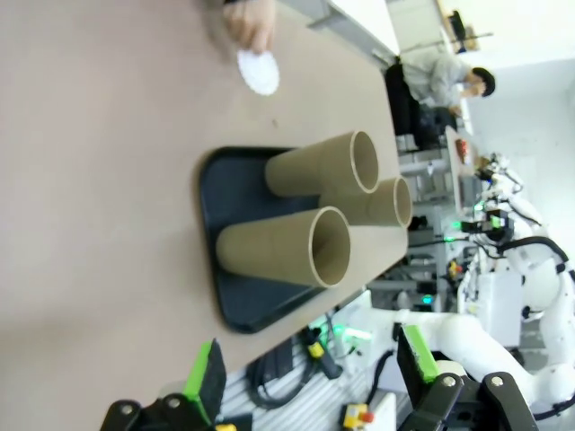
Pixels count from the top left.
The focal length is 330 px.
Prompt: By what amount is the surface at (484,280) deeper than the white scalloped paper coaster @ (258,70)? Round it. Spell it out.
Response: one hundred sixty-one centimetres

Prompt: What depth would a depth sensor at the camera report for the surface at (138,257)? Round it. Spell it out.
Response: thirty-four centimetres

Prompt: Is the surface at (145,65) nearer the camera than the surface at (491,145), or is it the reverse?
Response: the surface at (145,65)

